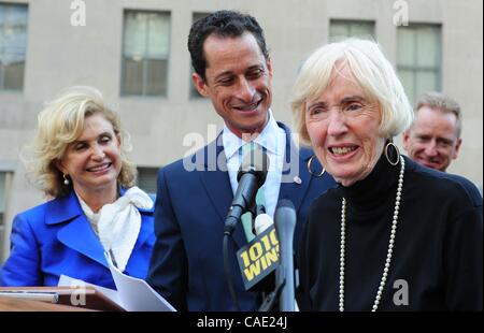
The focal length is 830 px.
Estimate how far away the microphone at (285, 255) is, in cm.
209.2
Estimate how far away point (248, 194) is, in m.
2.425
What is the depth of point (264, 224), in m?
2.342
